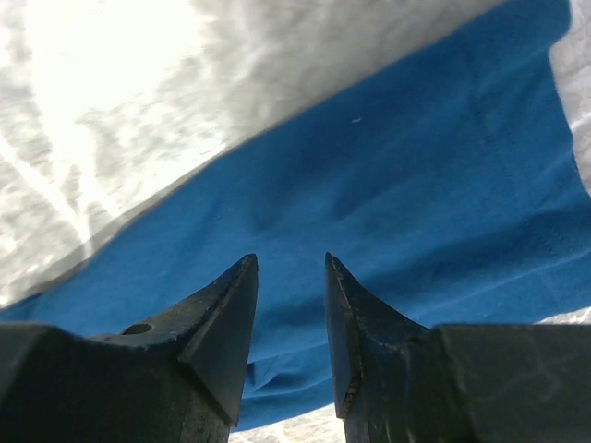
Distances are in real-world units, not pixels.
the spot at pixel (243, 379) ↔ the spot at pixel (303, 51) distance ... 11.3 centimetres
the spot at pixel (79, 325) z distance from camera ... 19.7 centimetres
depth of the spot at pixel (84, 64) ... 12.2 centimetres
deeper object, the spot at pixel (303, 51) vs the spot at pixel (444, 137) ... the spot at pixel (444, 137)
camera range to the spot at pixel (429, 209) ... 16.5 centimetres
